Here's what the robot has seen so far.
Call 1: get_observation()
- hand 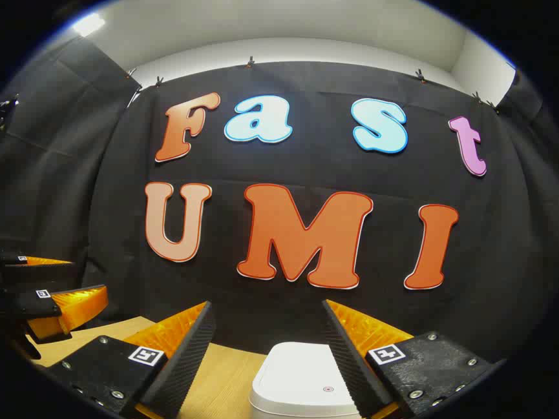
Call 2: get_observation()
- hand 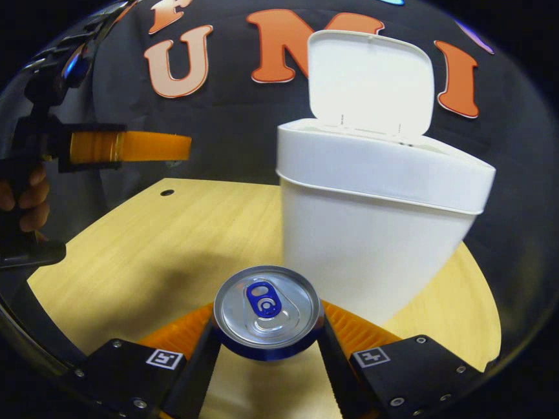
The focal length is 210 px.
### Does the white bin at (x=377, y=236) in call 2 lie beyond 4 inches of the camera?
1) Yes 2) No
1

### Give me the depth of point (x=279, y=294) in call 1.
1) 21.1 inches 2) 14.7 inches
1

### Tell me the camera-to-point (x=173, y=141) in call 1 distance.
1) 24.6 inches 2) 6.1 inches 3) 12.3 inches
1

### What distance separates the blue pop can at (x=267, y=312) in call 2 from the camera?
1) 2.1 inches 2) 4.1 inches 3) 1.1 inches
2

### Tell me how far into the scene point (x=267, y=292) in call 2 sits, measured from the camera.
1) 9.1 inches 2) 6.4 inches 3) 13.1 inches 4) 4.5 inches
4

